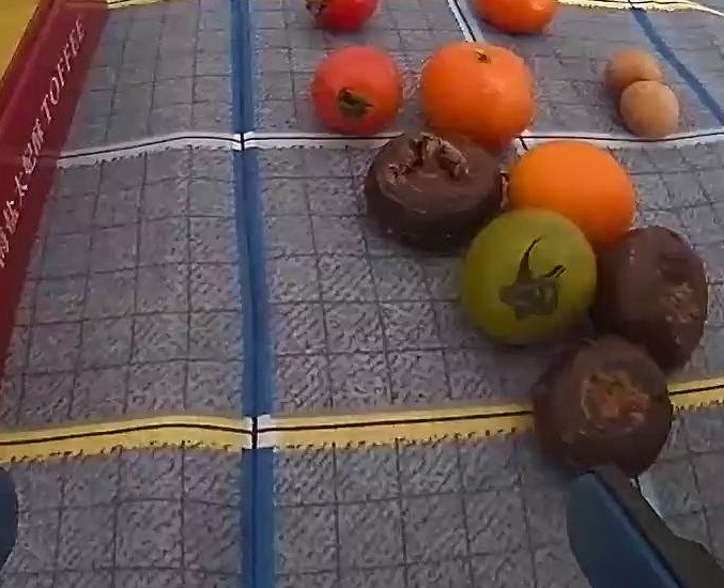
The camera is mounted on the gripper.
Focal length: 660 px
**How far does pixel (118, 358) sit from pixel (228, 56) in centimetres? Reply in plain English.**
Looks like 14.3 cm.

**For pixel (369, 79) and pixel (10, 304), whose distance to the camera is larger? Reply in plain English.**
Pixel (369, 79) is the more distant one.

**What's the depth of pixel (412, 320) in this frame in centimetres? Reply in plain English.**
Around 18.9 cm.

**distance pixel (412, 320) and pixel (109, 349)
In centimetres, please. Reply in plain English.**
About 8.6 cm.

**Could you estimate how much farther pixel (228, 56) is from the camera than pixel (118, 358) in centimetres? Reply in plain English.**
Estimated 8.2 cm.

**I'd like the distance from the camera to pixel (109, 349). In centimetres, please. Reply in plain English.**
17.4 cm or so.

